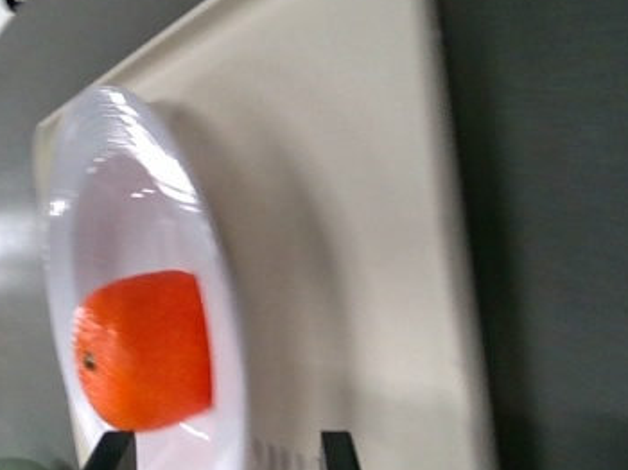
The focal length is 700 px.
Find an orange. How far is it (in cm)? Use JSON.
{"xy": [140, 348], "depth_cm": 27.9}
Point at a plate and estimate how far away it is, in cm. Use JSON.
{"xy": [130, 214], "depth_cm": 37.7}
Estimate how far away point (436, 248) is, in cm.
20.0
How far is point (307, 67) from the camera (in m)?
0.241
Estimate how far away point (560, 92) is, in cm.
16.5
